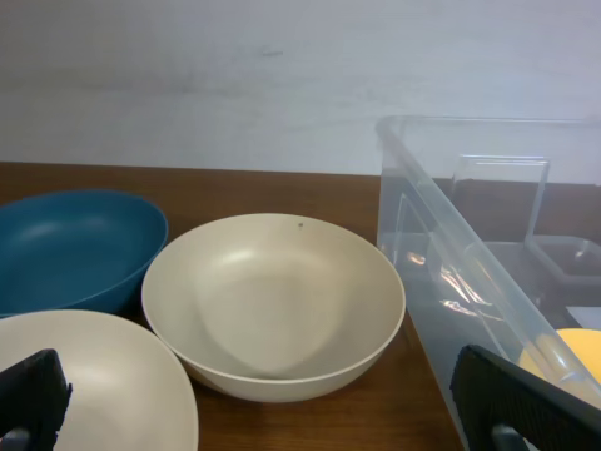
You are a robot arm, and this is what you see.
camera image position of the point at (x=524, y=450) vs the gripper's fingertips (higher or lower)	lower
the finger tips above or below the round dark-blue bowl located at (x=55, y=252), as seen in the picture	below
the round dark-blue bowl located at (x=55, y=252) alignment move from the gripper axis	222 mm to the left and 142 mm down
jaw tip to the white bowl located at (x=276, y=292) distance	286 mm
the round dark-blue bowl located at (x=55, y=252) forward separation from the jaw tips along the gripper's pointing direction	302 mm
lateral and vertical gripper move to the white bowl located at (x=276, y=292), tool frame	11 mm to the right and 150 mm down
